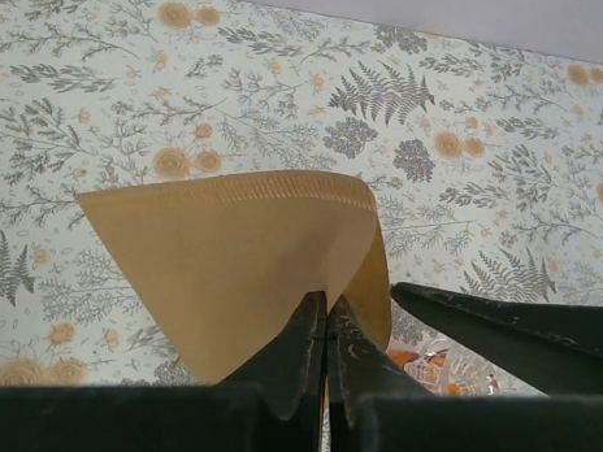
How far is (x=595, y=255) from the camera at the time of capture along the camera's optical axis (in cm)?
67.8

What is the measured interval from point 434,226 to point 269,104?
0.842 feet

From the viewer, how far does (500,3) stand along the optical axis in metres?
0.674

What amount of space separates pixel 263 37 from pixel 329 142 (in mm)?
166

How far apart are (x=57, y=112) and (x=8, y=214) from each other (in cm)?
12.5

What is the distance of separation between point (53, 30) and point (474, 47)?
0.565 m

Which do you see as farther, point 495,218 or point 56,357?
point 495,218

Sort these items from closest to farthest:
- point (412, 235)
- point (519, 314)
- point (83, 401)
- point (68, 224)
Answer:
1. point (83, 401)
2. point (519, 314)
3. point (68, 224)
4. point (412, 235)

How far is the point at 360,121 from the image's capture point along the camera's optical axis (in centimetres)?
65.8

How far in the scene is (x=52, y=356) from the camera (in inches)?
19.40

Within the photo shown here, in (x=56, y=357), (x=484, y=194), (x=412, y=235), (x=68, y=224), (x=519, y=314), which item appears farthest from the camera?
(x=484, y=194)

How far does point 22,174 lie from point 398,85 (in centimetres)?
46.9

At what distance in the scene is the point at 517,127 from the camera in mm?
716

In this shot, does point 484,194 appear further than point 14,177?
Yes

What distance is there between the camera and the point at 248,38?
657 mm

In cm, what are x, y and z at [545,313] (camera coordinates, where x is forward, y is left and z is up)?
(13.2, -6.6, -2.4)

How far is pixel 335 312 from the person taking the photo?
0.121 metres

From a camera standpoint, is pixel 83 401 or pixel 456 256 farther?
pixel 456 256

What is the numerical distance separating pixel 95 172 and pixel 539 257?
0.556 meters

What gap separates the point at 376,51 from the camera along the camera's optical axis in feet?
2.294

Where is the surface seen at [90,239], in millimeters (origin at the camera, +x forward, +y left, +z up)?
(535, 217, -14)

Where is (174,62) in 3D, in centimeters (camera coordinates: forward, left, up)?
(62.2, 15.2, 19.6)

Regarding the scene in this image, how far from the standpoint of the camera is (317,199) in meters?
0.130
